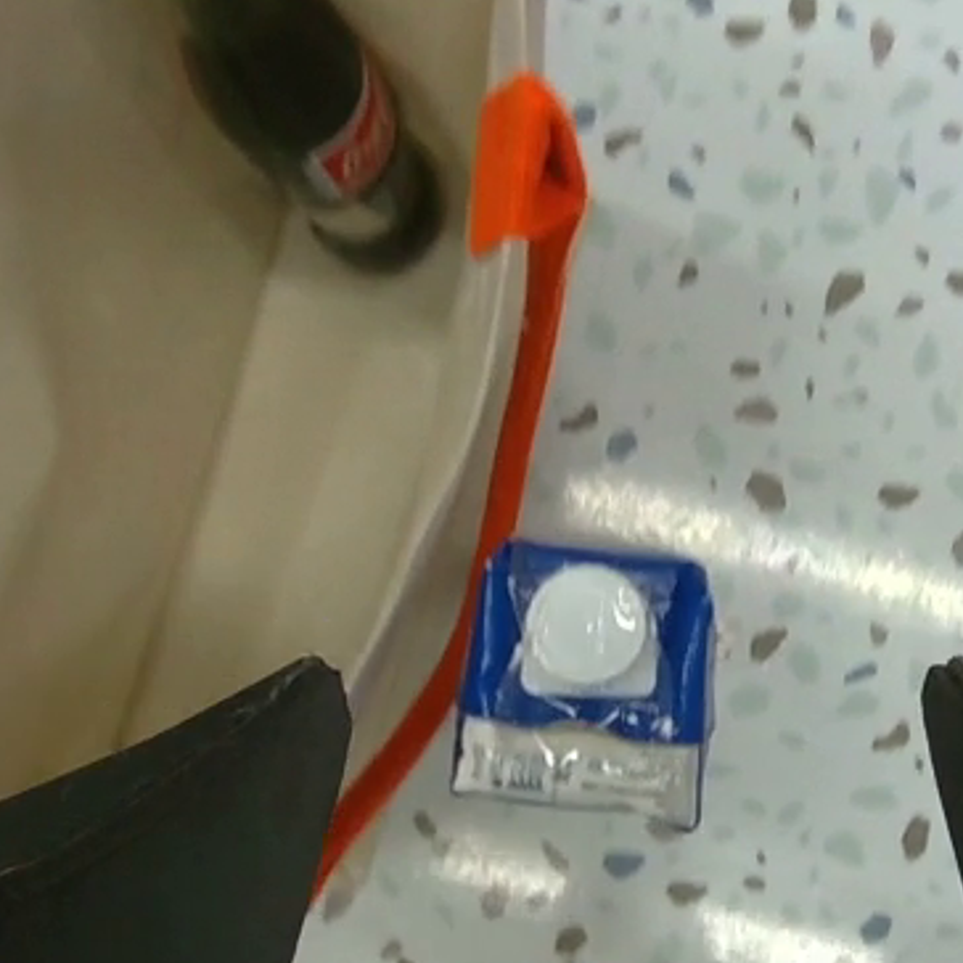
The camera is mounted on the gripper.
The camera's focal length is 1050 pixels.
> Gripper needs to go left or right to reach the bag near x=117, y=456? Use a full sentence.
To line up with the bag near x=117, y=456, the gripper must shift left.
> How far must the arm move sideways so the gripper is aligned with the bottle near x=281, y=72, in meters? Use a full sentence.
I need to move sideways to line up with the bottle near x=281, y=72, and the move is 0.107 meters to the left.
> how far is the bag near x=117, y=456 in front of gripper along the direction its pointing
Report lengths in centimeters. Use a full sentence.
The remaining forward travel before the fingers are even with the bag near x=117, y=456 is 19.2 centimeters.
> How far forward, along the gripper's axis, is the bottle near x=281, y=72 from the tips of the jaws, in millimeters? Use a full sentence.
In the pointing direction, the distance still to close between the jaws and the bottle near x=281, y=72 is 229 millimeters.
